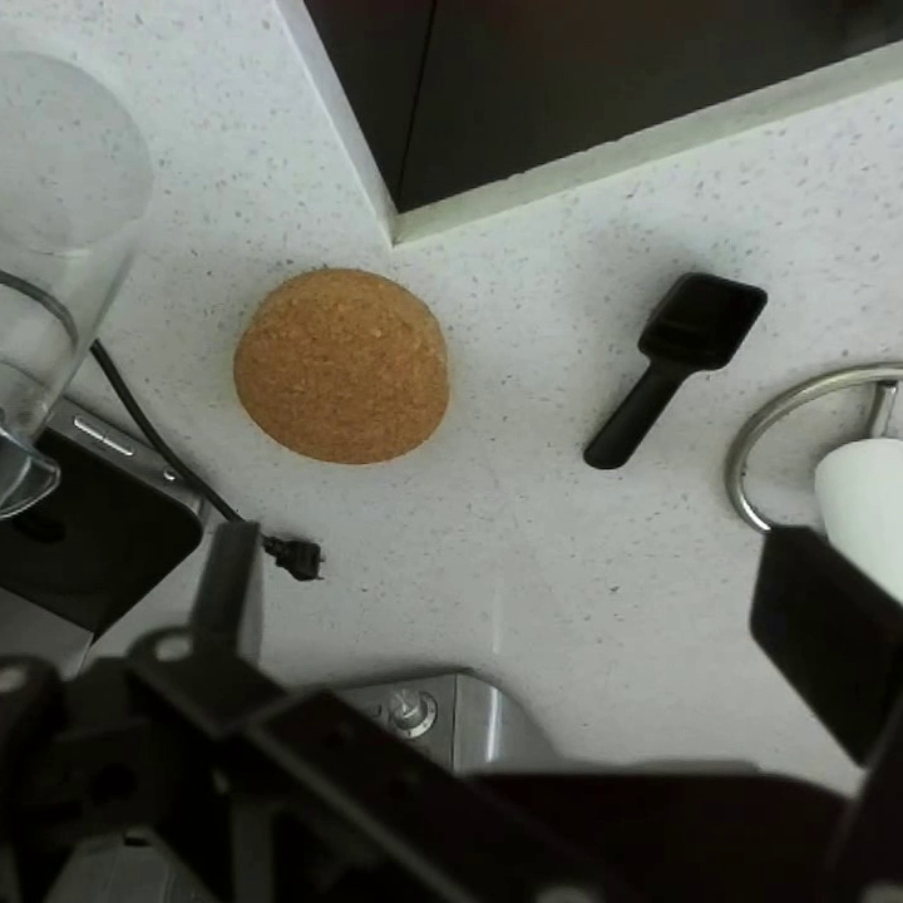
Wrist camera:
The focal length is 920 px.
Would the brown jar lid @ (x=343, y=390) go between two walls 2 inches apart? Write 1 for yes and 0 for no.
0
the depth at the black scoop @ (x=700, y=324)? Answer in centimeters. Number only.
45.1
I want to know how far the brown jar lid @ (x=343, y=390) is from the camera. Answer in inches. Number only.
18.8
